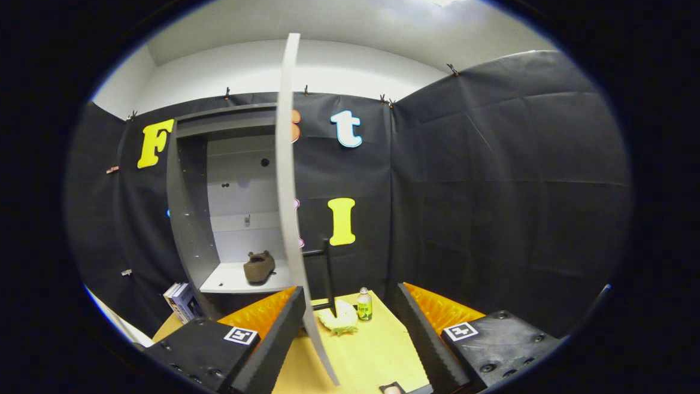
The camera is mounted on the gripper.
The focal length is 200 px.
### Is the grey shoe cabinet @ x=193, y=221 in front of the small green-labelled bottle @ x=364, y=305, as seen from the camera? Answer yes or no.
yes

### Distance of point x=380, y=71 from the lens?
131.0 centimeters

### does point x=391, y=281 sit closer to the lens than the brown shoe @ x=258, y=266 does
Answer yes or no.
no

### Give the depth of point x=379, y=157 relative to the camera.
120.3 centimeters

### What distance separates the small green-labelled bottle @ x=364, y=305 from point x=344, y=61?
181.2 centimeters

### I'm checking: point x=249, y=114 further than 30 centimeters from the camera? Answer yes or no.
yes

